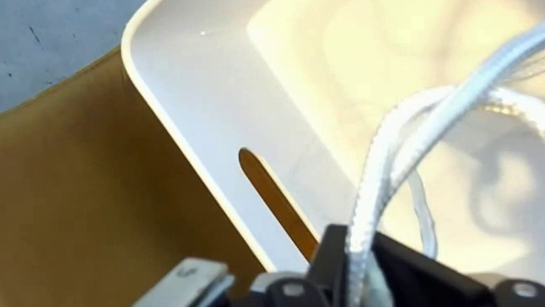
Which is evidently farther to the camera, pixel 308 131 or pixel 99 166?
pixel 308 131

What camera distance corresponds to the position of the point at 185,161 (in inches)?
18.45

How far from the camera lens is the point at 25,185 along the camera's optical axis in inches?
14.78

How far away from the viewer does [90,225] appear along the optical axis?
39.2cm

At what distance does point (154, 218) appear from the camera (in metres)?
0.428

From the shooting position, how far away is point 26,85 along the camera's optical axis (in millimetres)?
668

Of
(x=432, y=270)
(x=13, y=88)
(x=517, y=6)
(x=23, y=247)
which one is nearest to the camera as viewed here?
(x=432, y=270)

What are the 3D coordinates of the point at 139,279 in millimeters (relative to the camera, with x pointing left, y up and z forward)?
(86, -82, 394)

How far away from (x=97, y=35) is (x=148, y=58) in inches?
18.18

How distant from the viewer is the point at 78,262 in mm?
372

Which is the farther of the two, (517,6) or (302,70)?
(302,70)

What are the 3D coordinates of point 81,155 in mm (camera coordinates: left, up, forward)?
(129, -2, 413)

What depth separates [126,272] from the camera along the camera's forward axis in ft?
1.281

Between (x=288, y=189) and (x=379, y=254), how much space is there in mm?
282

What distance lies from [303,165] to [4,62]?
0.381 m

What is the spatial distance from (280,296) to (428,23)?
1.162 ft

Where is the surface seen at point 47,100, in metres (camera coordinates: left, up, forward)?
(0.155, 0.036, 0.425)

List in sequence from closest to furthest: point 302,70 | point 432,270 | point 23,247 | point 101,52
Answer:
1. point 432,270
2. point 23,247
3. point 302,70
4. point 101,52

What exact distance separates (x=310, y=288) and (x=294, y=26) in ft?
1.215

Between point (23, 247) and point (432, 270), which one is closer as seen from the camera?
point (432, 270)

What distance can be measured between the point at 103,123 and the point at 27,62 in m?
0.306

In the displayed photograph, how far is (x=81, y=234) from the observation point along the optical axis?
384 mm

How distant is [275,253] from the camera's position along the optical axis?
37.9 centimetres
